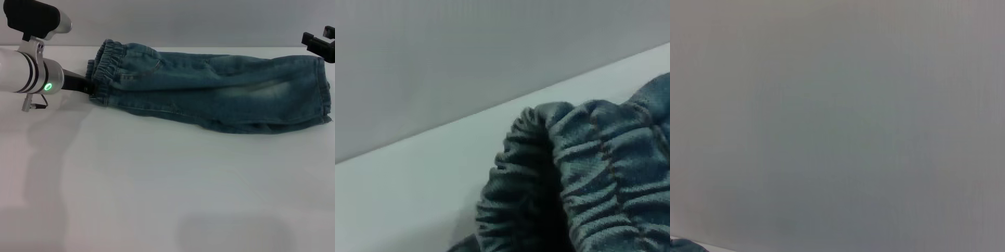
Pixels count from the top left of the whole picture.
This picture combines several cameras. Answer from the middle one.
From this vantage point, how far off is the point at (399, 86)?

30.0 cm

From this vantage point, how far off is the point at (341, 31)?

26.5 cm

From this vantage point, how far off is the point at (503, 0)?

29.7 cm

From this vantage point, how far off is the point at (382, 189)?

29.3 cm

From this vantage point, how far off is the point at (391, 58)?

28.8 cm

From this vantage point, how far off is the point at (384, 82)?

29.5 cm

